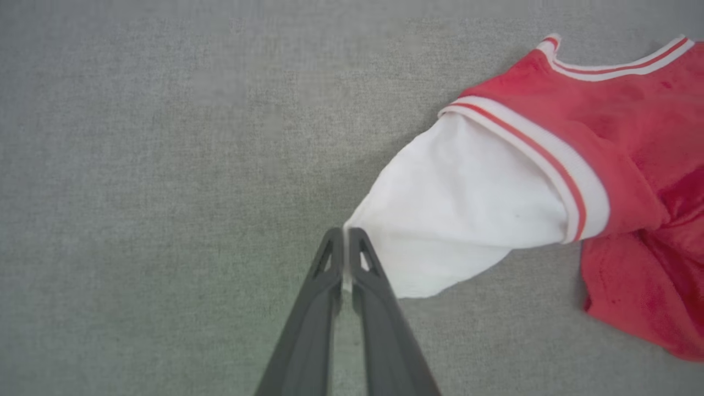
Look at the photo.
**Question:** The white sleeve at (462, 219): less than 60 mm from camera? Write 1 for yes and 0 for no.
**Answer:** 0

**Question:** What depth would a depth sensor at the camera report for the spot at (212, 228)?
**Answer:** 141 mm

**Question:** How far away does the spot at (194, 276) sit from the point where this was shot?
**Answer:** 136 mm

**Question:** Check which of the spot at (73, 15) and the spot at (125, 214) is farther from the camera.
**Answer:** The spot at (73, 15)

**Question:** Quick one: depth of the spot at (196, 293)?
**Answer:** 135 mm

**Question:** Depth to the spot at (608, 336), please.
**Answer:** 150 mm

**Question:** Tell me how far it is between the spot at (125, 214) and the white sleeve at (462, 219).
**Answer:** 169 mm

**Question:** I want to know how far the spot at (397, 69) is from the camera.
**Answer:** 174 mm

